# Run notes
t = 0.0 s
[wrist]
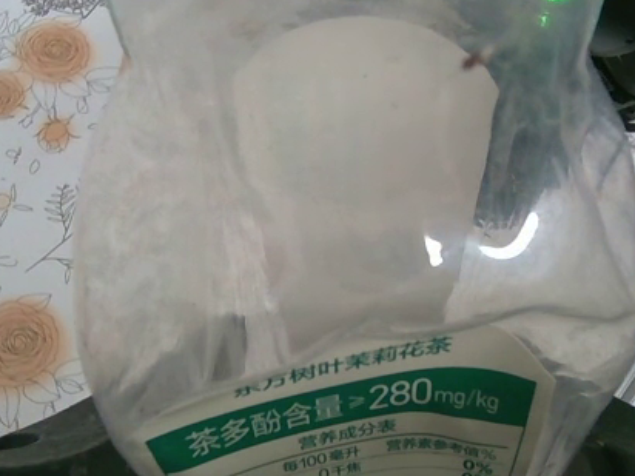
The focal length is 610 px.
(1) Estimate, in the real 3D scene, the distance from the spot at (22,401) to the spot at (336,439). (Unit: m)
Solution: 0.302
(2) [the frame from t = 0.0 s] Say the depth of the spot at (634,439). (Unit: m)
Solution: 0.072
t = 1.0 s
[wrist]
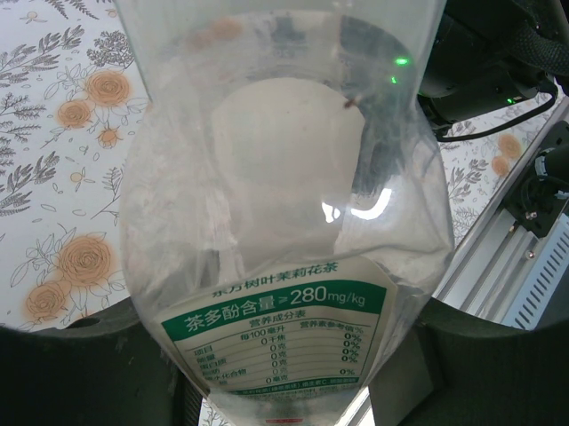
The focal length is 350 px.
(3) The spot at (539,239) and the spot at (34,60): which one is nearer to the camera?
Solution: spot at (34,60)
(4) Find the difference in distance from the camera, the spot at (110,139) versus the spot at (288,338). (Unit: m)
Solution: 0.281
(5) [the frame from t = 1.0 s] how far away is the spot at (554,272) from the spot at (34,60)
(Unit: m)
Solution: 0.635
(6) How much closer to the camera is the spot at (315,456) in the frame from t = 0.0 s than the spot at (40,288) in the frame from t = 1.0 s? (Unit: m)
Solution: 0.233
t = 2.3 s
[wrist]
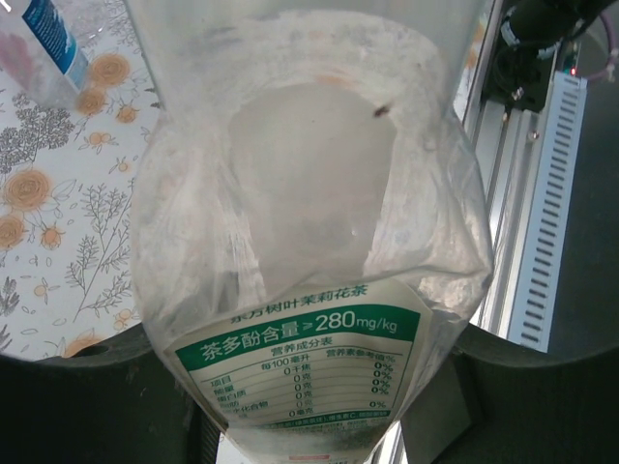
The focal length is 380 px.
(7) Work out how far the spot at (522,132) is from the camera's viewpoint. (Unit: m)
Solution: 0.418
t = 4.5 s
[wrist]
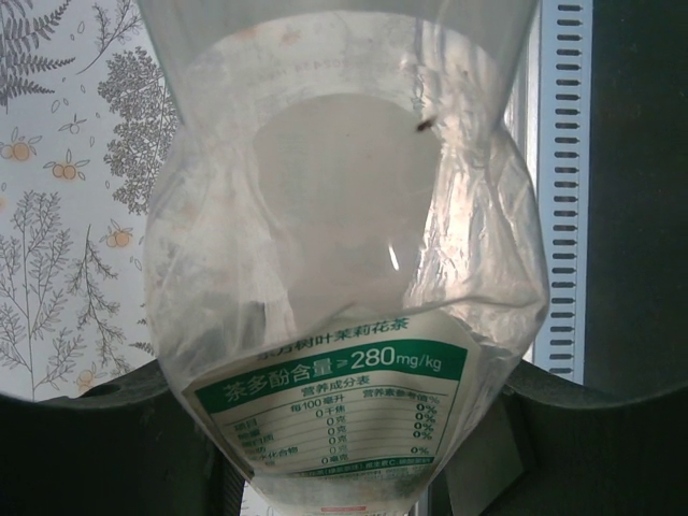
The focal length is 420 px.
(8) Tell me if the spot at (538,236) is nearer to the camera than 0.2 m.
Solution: No
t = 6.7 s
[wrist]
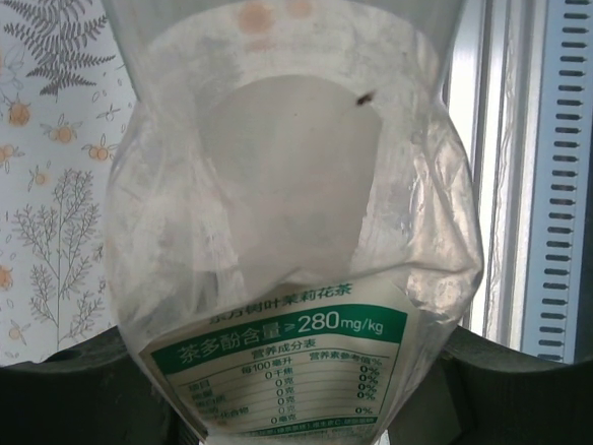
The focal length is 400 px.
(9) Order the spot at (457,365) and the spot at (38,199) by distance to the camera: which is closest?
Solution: spot at (457,365)
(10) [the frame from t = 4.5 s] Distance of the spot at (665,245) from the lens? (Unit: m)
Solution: 0.326
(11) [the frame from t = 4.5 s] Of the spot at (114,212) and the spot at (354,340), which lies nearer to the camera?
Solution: spot at (354,340)
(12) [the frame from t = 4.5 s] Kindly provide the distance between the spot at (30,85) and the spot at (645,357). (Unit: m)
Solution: 0.507
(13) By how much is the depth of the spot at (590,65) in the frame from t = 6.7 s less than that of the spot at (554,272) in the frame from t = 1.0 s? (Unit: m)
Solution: 0.124
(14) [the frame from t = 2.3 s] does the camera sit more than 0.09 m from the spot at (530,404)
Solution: No
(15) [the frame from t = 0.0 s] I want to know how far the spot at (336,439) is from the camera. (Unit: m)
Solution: 0.048
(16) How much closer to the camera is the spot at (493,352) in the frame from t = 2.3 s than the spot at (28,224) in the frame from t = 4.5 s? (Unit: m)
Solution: 0.231
